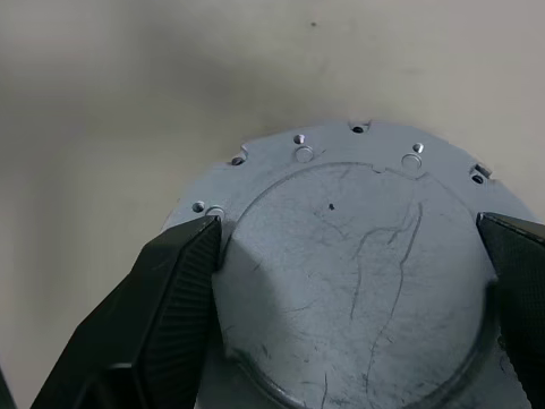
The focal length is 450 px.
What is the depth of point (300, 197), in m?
0.101
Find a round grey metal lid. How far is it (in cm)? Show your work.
Position in the image: (350, 282)
Opposite edges: (242, 149), (468, 370)
Size in the image = sqrt((468 - 242)**2 + (370 - 149)**2) = 316 px
True size ~ 6.8 cm
Depth = focal length * true size / size in the image = 450 * 6.8 / 316 = 9.7 cm
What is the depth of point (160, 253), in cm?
7.6
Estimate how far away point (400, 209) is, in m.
0.100
